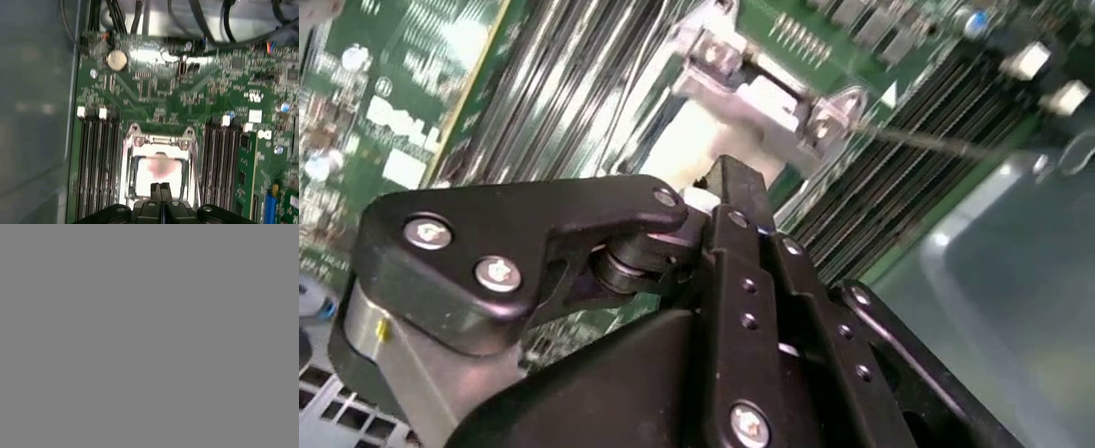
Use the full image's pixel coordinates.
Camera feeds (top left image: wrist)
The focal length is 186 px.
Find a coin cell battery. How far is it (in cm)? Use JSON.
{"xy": [117, 60], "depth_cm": 18.5}
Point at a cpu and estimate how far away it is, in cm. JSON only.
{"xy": [156, 174], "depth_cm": 18.2}
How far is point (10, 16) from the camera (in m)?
0.10
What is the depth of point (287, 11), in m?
0.21
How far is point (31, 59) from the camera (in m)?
0.12
